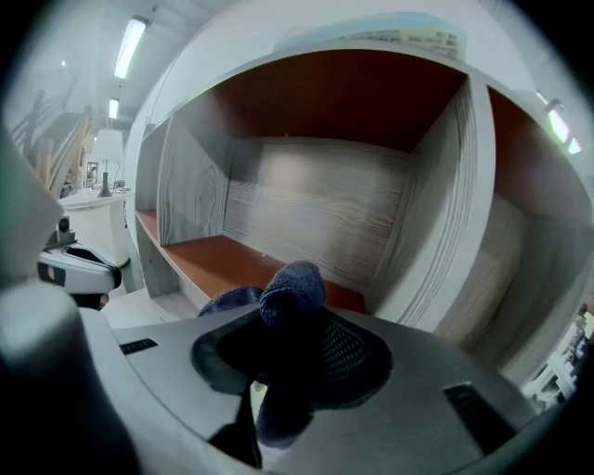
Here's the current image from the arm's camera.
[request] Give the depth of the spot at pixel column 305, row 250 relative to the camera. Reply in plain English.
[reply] Estimated at 21.3 centimetres.
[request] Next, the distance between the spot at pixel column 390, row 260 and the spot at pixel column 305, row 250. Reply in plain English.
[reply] Just about 11.8 centimetres.
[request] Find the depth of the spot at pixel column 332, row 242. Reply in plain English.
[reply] I'd say 19.5 centimetres.
